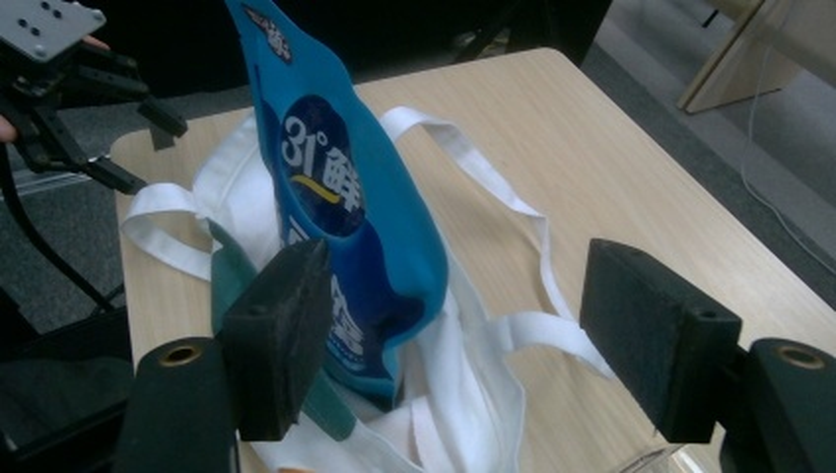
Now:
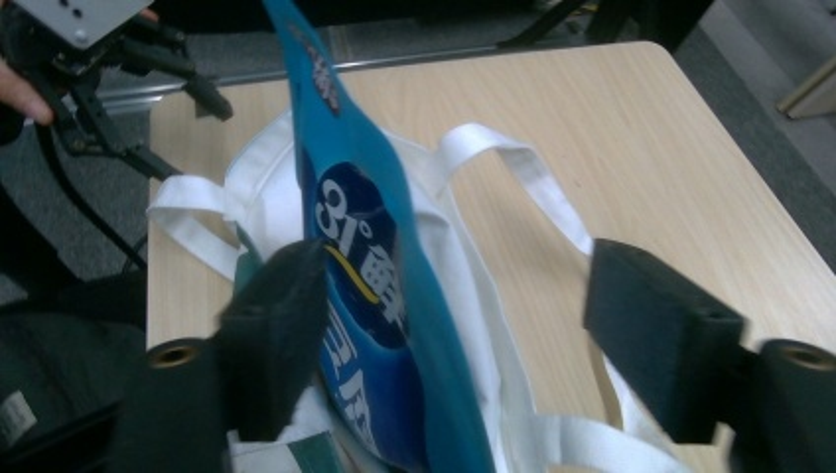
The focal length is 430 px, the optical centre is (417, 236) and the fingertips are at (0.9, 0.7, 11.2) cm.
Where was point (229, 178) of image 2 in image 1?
[196, 185]
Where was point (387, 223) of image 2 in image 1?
[338, 122]
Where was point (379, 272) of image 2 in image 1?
[336, 171]
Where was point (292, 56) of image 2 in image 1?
[250, 36]
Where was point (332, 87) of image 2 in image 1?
[284, 42]
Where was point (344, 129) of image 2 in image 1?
[297, 70]
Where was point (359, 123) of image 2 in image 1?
[311, 57]
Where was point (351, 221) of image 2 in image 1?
[311, 138]
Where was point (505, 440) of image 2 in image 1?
[469, 354]
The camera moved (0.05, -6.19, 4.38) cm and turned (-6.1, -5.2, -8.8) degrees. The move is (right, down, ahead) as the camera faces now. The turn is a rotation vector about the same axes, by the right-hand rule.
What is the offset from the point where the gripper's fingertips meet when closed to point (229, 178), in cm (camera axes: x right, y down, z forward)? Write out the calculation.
In image 1: (196, 185)
Lens distortion: small
Without the rotation = (196, 185) rotated by (6.1, 5.2, 8.8) degrees = (252, 111)
Shift in y = 111 - 178 = -67 px
Pixels from centre = 111 - 236 = -125 px
Depth = (focal length · move down - pixels from centre · move ahead) / shift = (430 · (-6.19) - (-125) · 4.38) / (-67) = (-2661.7 - (-547.5)) / (-67) = -2114.2 / (-67) = 31.6 cm
Right of the camera = (x - centre x) · depth / focal length = (229 - 417) · 31.6 / 430 = -13.8 cm
Down from the camera = (y - centre y) · depth / focal length = (178 - 236) · 31.6 / 430 = -4.3 cm
From the fingertips = (right, down, depth) - fingertips = (-13.8, -4.3, 31.6) - (0.9, 0.7, 11.2) = (-14.7, -5.0, 20.4) cm
If I closed now, would that point be between the fingertips? no
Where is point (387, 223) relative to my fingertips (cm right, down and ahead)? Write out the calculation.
In image 1: (338, 122)
Lens distortion: small
Without the rotation = (338, 122) rotated by (6.1, 5.2, 8.8) degrees = (398, 65)
Shift in y = 65 - 223 = -158 px
Pixels from centre = 65 - 236 = -171 px
Depth = (focal length · move down - pixels from centre · move ahead) / shift = (430 · (-6.19) - (-171) · 4.38) / (-158) = (-2661.7 - (-748.98)) / (-158) = -1912.72 / (-158) = 12.1 cm
Right of the camera = (x - centre x) · depth / focal length = (387 - 417) · 12.1 / 430 = -0.8 cm
Down from the camera = (y - centre y) · depth / focal length = (223 - 236) · 12.1 / 430 = -0.4 cm
From the fingertips = (right, down, depth) - fingertips = (-0.8, -0.4, 12.1) - (0.9, 0.7, 11.2) = (-1.7, -1.1, 0.9) cm
If I closed now, would that point be between the fingertips? maybe
